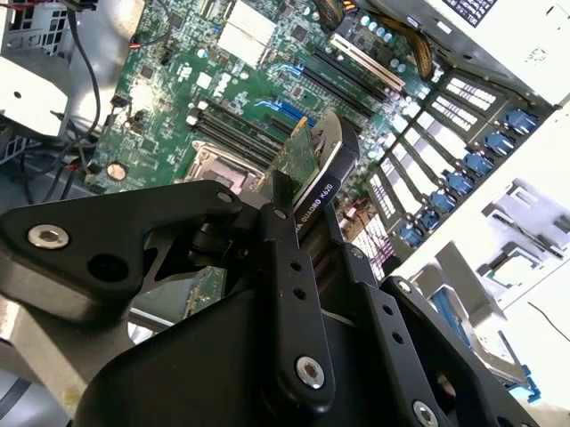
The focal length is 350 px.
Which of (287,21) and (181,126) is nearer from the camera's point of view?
(287,21)

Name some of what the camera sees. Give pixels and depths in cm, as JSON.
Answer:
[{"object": "motherboard", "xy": [178, 80], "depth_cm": 35.9}]

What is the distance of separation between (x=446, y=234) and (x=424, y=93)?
16.7 cm

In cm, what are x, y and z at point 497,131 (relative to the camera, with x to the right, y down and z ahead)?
(16.4, -6.3, 26.9)

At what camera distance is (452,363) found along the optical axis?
91 millimetres

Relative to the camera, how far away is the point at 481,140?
0.912 ft

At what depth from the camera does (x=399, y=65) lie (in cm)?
34.5

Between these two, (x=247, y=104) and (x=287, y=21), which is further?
(x=247, y=104)

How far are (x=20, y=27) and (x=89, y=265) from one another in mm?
321

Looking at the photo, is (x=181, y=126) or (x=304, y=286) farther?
(x=181, y=126)

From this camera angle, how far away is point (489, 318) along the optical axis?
1.211 ft

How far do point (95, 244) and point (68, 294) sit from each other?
0.01m

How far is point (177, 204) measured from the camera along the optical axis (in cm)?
9.6

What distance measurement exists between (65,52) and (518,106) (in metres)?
0.42

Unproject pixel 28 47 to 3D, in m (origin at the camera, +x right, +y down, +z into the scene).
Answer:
(-0.222, -0.143, 0.302)

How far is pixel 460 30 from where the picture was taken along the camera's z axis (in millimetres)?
211

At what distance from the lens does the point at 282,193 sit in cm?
13.3

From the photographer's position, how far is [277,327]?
2.73 inches
